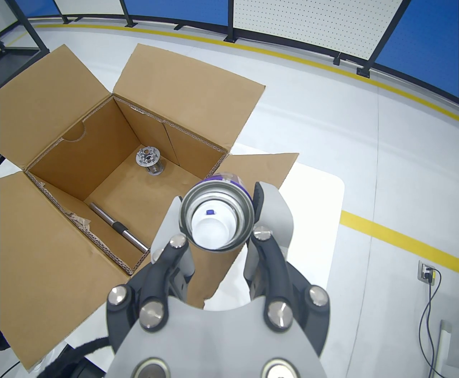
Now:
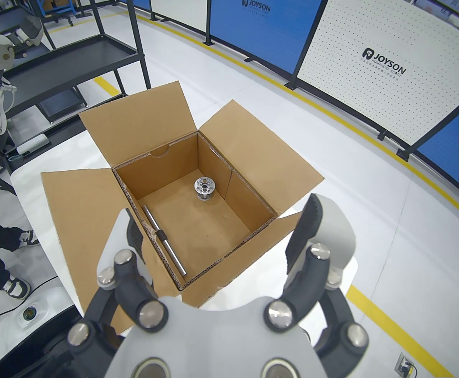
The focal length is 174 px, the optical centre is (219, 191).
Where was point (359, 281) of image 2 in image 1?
[356, 207]
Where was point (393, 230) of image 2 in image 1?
[375, 146]
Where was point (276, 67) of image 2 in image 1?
[210, 25]
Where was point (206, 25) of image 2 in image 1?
[121, 6]
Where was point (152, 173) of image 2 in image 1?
[81, 163]
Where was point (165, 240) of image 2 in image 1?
[124, 231]
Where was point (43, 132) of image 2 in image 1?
out of view
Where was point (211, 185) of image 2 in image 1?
[154, 153]
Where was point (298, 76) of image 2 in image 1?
[234, 25]
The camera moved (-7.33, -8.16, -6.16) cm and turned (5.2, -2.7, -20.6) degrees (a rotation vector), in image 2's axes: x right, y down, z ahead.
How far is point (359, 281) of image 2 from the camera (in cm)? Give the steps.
Match in image 1: (356, 207)
Lens distortion: too large to triangulate
Depth by eye: about 104.3 cm
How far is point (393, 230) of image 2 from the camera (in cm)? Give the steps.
Match in image 1: (375, 146)
Lens distortion: too large to triangulate
Depth by eye: about 124.7 cm
